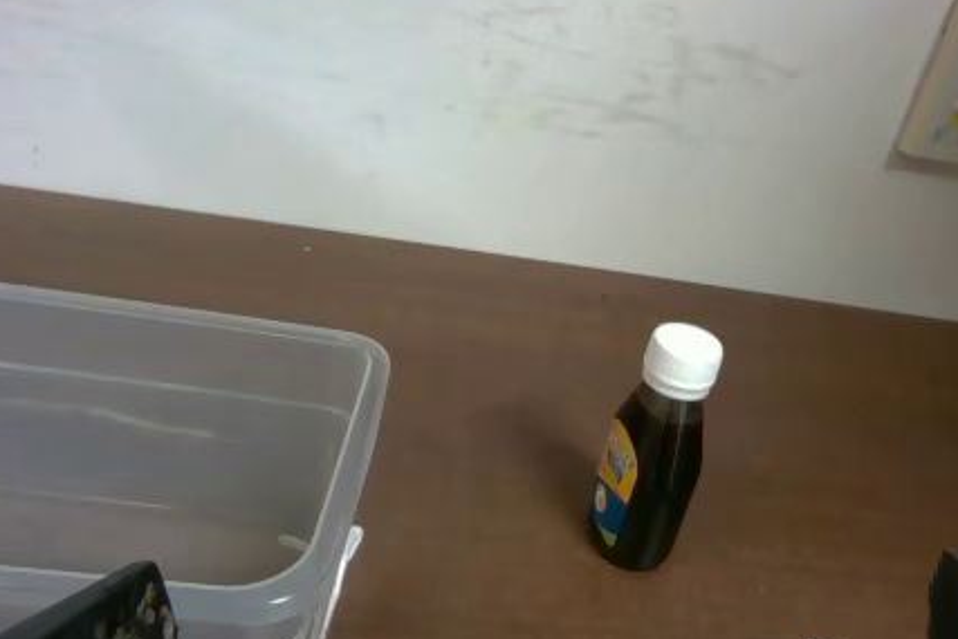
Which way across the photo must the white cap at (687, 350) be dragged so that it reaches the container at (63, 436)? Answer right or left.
left
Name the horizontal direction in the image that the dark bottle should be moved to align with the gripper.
left
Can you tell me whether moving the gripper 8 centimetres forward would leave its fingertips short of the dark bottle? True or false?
true
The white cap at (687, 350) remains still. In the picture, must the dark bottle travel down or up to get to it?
up
